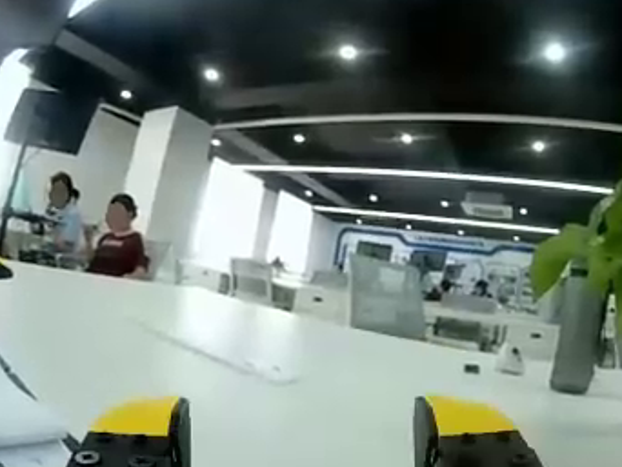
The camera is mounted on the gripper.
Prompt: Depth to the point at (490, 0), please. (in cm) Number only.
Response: 219.7

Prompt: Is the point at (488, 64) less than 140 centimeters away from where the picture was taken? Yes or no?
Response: No

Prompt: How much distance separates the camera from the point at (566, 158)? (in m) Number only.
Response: 4.022

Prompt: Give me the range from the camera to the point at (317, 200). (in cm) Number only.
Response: 582.5

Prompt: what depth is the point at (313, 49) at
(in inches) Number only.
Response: 125.0

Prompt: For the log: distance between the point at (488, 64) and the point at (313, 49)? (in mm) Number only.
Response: 1578

